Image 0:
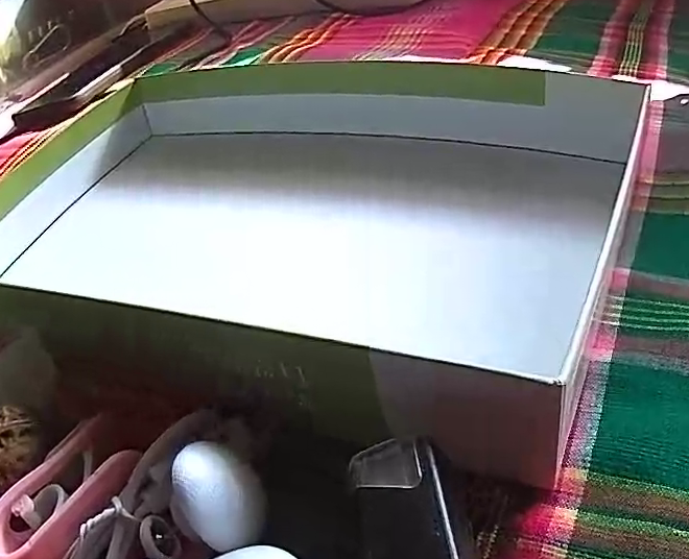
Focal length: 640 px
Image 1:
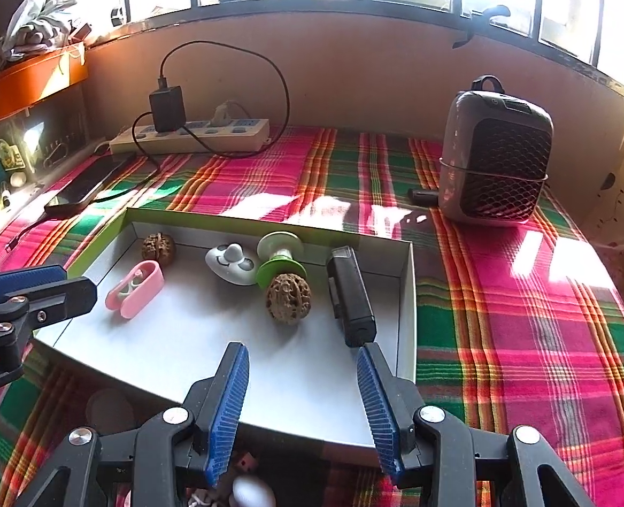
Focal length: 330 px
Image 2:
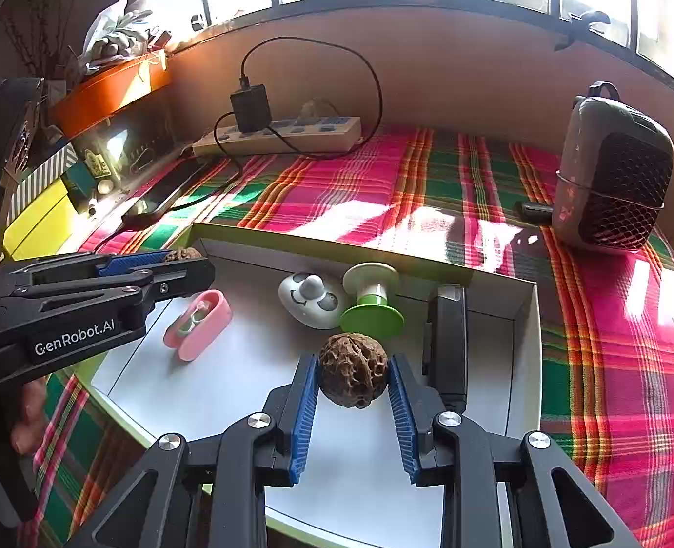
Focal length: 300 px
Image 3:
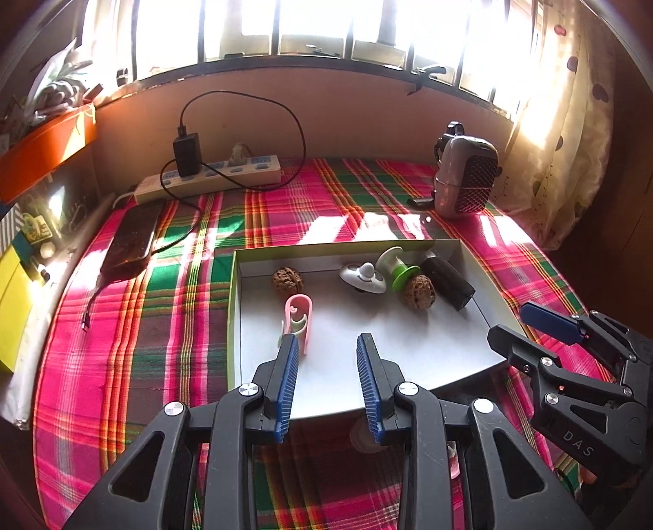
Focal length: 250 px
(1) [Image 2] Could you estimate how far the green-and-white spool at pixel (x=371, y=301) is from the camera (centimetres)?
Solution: Roughly 15.2 cm from the viewpoint.
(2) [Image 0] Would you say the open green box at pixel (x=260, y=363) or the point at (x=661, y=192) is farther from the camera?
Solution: The point at (x=661, y=192), I'd say.
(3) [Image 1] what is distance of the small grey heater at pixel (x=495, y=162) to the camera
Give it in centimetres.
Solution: Around 25.5 cm.
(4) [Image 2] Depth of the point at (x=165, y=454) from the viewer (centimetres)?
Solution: Around 5.6 cm.
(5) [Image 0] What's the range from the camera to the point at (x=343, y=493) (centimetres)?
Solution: It's 14.0 cm away.
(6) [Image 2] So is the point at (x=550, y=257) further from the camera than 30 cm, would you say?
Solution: Nope
